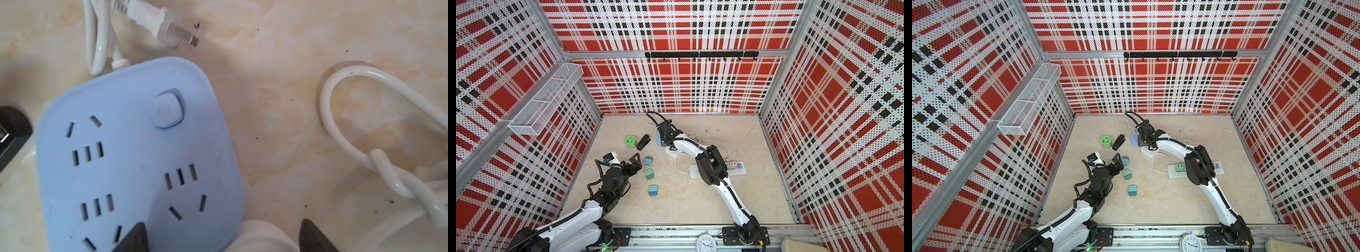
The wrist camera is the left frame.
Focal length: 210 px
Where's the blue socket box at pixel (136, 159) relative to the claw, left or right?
The blue socket box at pixel (136, 159)? left.
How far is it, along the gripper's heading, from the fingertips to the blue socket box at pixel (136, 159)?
0.024 metres from the fingertips.
